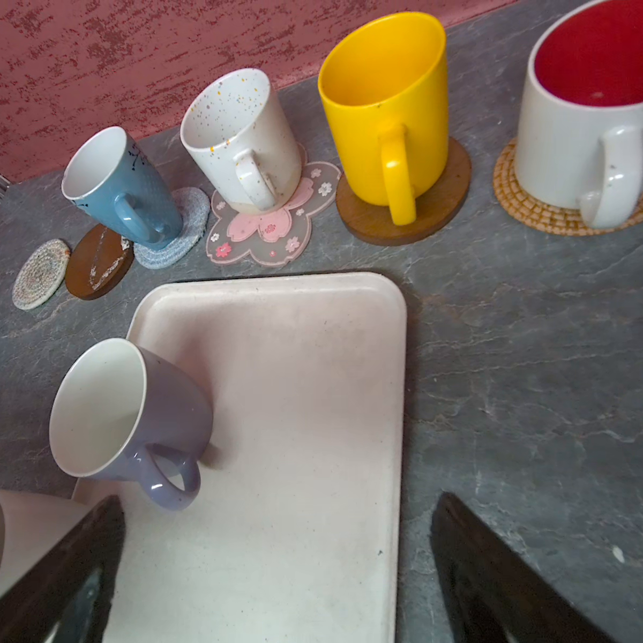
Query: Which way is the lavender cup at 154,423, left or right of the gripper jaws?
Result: Left
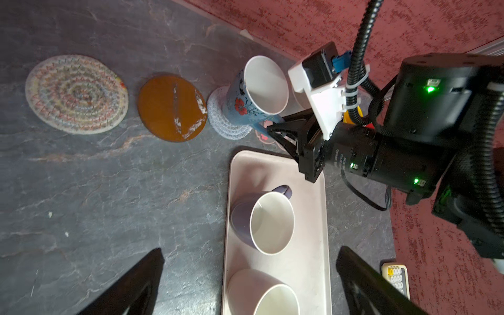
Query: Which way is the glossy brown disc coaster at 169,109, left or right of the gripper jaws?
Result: Left
